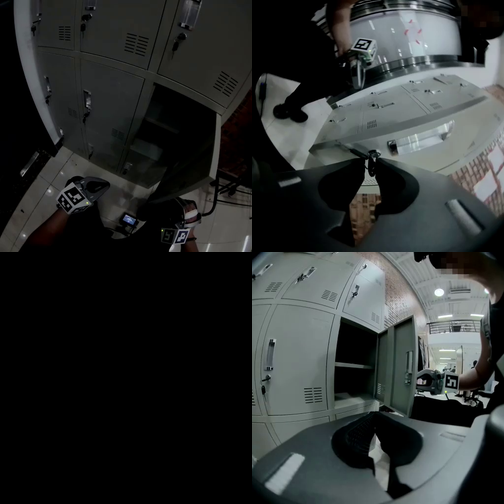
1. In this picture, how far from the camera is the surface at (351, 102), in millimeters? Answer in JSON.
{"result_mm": 888}
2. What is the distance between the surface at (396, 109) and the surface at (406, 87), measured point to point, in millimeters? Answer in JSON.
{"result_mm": 365}
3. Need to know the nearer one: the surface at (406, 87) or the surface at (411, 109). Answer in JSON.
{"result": "surface at (411, 109)"}
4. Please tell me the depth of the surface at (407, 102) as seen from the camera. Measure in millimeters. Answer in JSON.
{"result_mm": 531}
